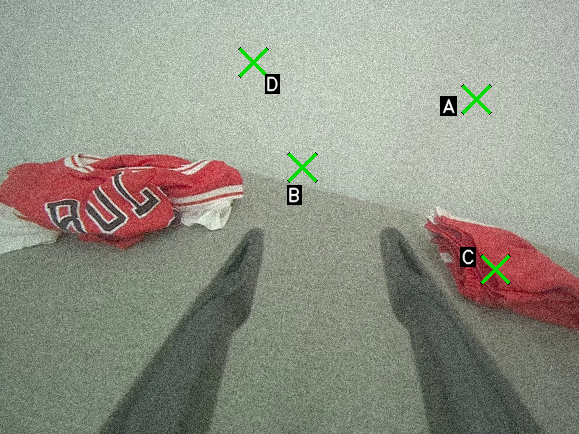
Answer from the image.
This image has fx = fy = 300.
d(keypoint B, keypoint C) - 0.469 m
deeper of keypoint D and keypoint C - keypoint D
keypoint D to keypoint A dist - 0.453 m
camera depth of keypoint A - 0.552 m
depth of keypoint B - 0.674 m
